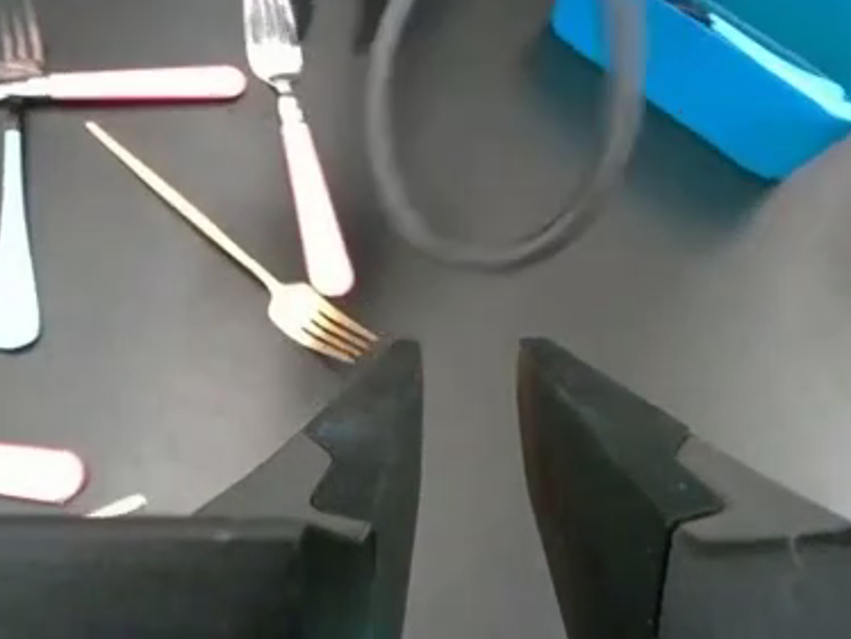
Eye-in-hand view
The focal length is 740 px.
I need to center on the thin gold fork located at x=221, y=244. Shift left or right?
Left.
